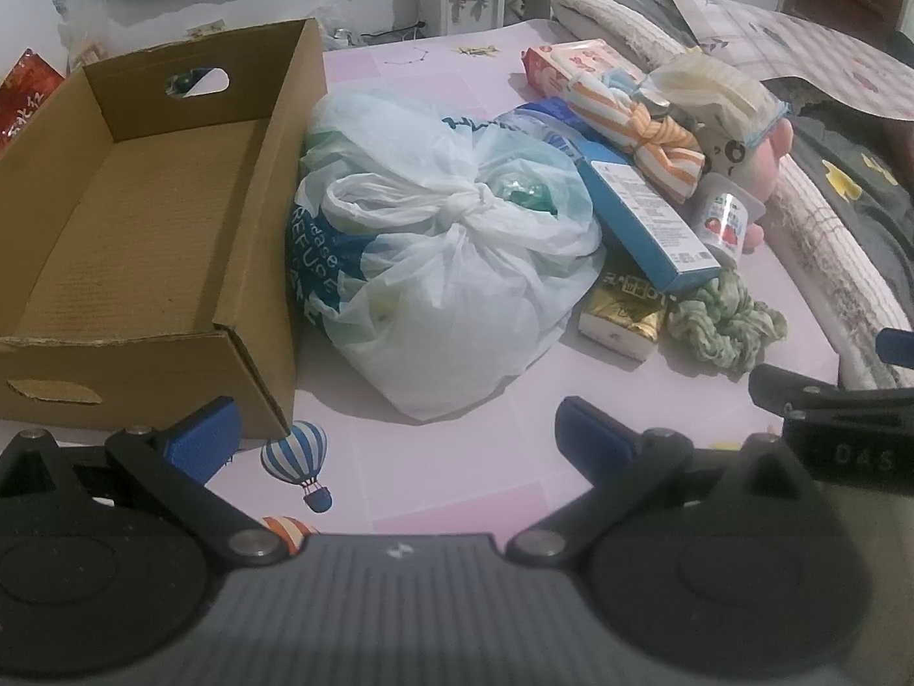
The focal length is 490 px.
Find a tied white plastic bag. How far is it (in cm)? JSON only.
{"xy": [445, 250], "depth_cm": 24.6}
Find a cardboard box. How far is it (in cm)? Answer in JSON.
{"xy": [106, 282], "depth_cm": 36.6}
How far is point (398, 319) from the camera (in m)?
0.25
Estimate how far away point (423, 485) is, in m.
0.26
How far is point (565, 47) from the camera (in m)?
0.51
